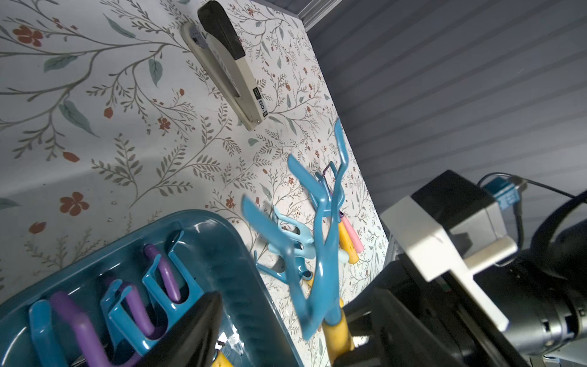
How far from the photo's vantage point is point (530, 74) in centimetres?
44.5

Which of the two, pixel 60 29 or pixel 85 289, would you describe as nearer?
pixel 85 289

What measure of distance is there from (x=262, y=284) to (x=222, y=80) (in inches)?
10.18

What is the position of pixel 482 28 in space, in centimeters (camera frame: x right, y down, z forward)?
(41.8, -32.0, 45.7)

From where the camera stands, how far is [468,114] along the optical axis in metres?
0.520

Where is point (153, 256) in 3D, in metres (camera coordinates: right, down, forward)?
(-0.122, 0.060, 0.181)

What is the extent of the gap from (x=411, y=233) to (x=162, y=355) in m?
0.124

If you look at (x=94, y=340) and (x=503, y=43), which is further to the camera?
(x=503, y=43)

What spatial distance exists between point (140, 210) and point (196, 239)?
0.184 feet

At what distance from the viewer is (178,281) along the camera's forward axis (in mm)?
201

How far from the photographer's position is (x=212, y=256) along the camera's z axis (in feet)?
0.725

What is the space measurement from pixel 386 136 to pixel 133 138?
0.626 meters

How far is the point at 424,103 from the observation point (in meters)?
0.558

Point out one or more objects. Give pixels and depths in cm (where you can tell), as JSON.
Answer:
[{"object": "stapler", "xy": [229, 69], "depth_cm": 28.1}, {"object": "held rake", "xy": [324, 255]}]

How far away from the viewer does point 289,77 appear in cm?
46.0

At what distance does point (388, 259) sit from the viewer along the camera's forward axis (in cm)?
66.0

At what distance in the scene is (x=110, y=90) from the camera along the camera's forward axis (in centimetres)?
19.8

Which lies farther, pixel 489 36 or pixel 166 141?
pixel 489 36
